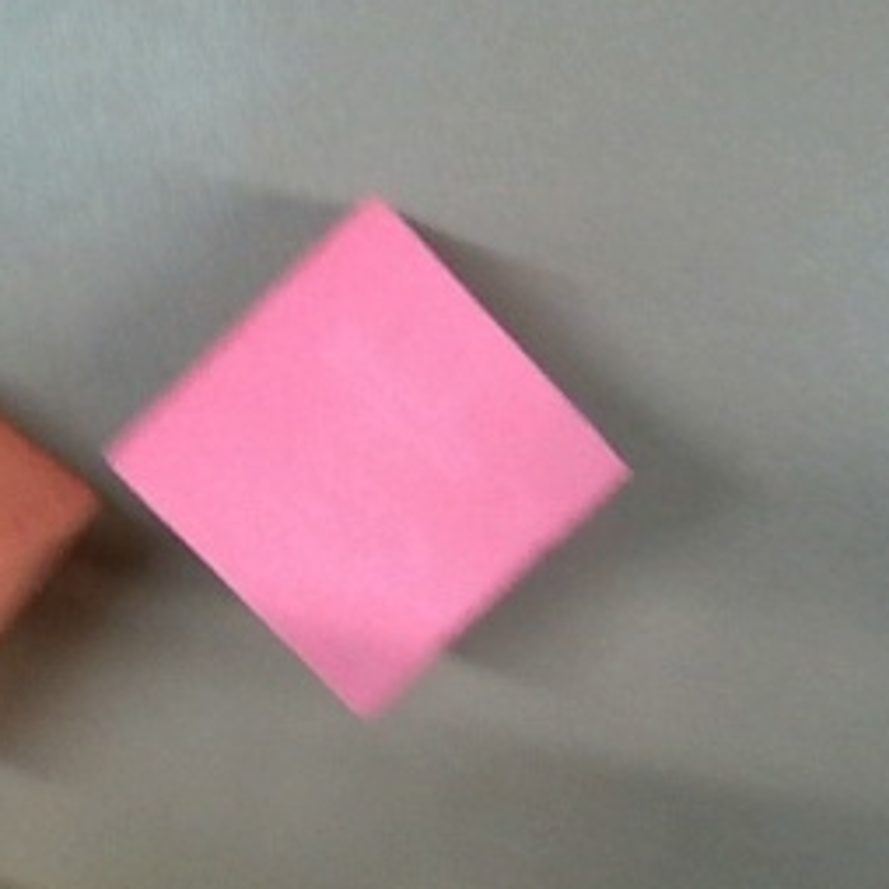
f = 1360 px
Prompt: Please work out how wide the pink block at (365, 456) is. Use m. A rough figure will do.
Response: About 0.06 m.

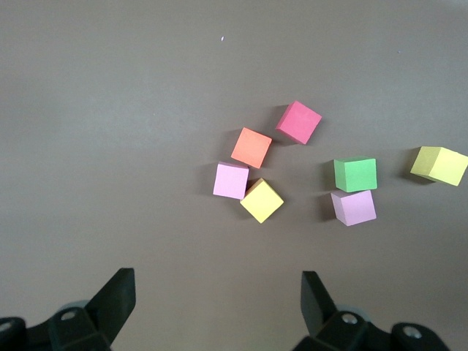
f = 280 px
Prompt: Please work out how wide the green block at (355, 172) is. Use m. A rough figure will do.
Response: About 0.08 m.

